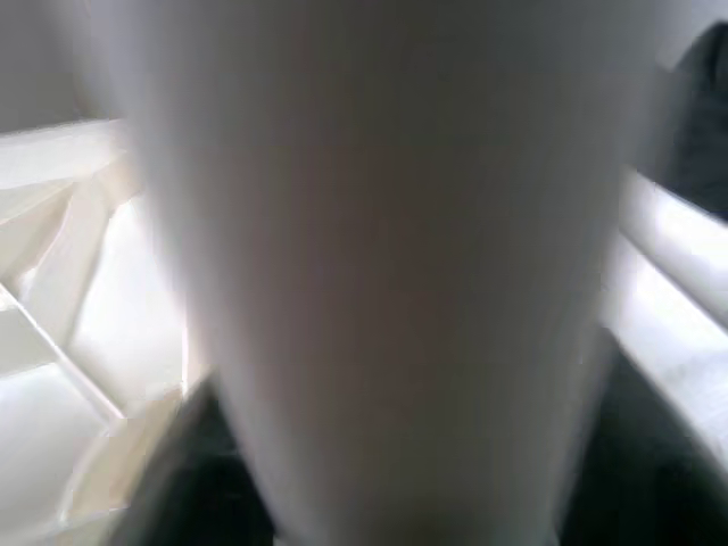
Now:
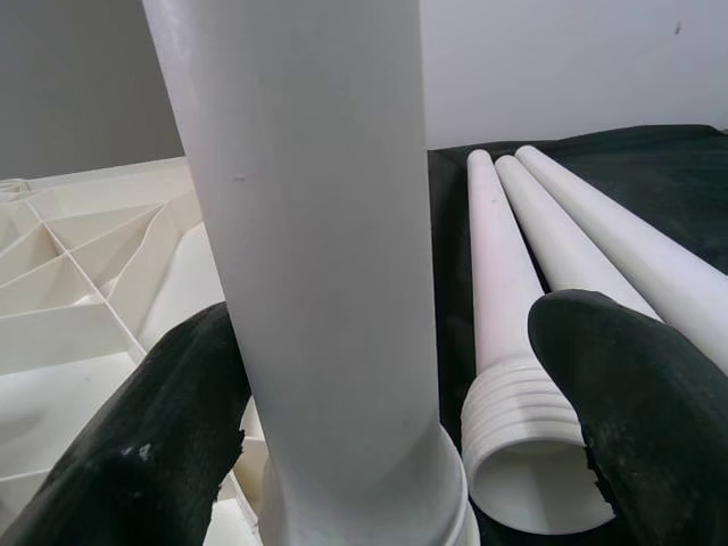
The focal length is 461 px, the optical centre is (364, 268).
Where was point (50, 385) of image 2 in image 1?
out of view
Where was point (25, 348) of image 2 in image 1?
out of view
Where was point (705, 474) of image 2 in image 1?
on the gripper
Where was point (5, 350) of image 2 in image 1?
out of view
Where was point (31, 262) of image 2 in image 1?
out of view
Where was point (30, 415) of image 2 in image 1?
out of view
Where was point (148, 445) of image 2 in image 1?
on the gripper
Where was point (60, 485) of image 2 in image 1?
on the gripper
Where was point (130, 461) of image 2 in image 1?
on the gripper
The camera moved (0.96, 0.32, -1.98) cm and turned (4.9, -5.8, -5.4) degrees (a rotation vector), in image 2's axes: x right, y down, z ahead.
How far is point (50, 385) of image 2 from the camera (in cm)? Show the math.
In image 1: out of view, so can't triangulate
Depth ≈ 26.9 cm
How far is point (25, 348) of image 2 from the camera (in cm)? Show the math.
In image 1: out of view, so can't triangulate
Depth ≈ 26.7 cm
